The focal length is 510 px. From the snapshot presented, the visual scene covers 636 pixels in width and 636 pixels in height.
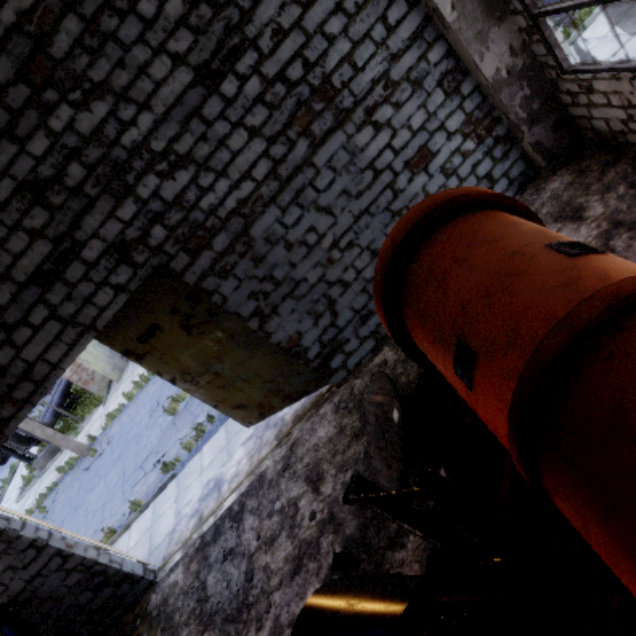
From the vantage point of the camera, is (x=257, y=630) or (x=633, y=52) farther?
(x=633, y=52)

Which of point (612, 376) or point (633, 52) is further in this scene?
point (633, 52)

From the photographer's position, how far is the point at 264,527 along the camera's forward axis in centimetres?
894

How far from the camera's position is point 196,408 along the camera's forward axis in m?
16.4

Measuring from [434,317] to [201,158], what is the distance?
14.9ft

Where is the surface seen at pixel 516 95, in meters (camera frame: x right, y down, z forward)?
(3.18, -3.54, 8.02)

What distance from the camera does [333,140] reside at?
26.8 ft

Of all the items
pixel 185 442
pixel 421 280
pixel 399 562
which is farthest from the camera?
pixel 185 442

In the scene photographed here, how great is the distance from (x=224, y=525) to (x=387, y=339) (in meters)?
4.82

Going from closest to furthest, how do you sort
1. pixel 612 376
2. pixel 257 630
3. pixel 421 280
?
pixel 612 376 → pixel 421 280 → pixel 257 630

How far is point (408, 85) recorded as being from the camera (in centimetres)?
808

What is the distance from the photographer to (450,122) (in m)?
8.40

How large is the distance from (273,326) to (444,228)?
410 cm

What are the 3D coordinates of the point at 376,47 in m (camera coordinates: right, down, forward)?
(0.91, -4.00, 7.80)

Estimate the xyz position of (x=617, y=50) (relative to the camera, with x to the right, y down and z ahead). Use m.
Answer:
(6.28, -5.59, 10.29)

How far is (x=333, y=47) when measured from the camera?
7703mm

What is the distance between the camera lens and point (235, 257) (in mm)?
8586

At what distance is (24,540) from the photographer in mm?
9800

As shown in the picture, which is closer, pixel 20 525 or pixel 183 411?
pixel 20 525

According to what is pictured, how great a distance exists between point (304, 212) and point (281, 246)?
66cm

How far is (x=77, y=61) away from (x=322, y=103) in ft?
10.5

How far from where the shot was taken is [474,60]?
7.73m

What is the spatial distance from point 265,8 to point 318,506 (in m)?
7.29
